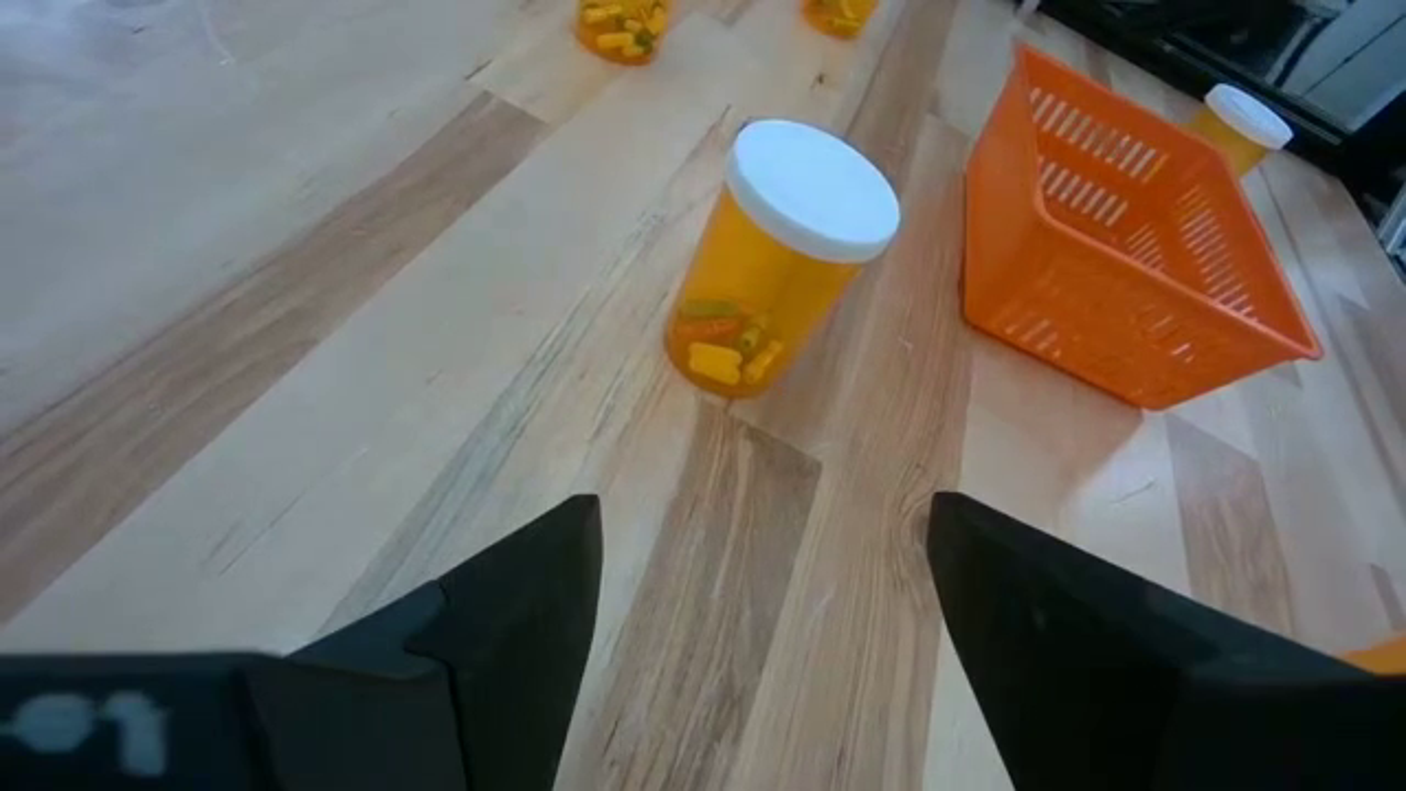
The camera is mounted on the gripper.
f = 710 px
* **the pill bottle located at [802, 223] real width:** 38 millimeters.
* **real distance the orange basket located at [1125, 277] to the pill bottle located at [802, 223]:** 139 millimeters.
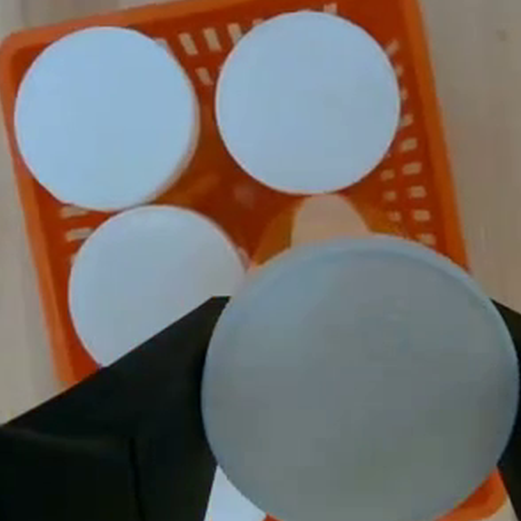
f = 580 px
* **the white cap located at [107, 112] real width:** 45 millimeters.
